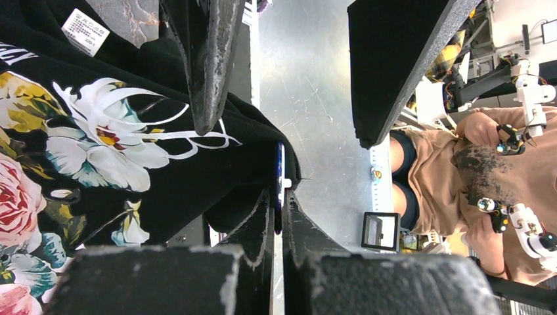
Tell me how far it is between the spot at pixel <498, 77> and the spot at pixel <50, 198>. Report lengths in centimetres.
Answer: 96.3
Tell me the distance from the viewpoint to the spot at pixel <498, 77>. Report lengths in centimetres.
Answer: 75.8
How far away from the viewer does the spot at pixel <198, 35> sit? Report lengths in centimetres.
Answer: 8.8
How much farther away does the spot at pixel <50, 198> sit than the spot at pixel <382, 62>? Report lengths in centimetres.
Answer: 6.2
what is distance of the spot at pixel <113, 13> to the camera
Report lengths in centimetres.
Answer: 24.5
